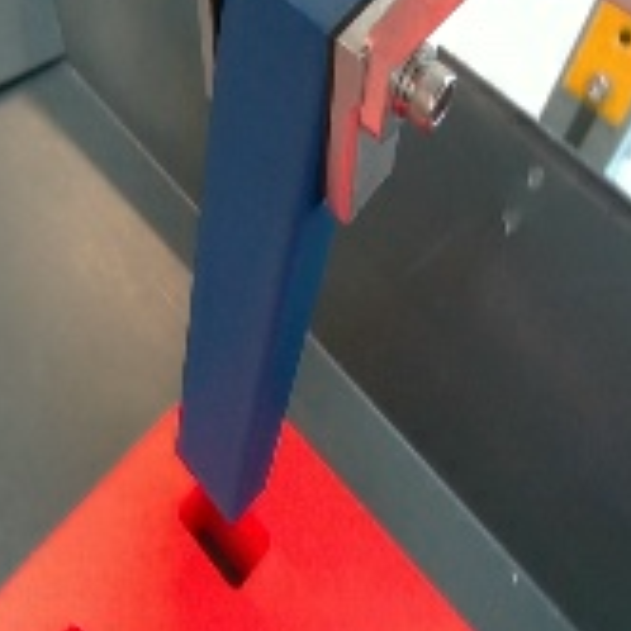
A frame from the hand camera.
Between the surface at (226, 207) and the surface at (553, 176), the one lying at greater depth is the surface at (553, 176).
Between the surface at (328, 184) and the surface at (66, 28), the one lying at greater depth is the surface at (66, 28).
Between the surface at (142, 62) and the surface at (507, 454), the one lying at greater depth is the surface at (142, 62).
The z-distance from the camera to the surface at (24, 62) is 40.5cm.
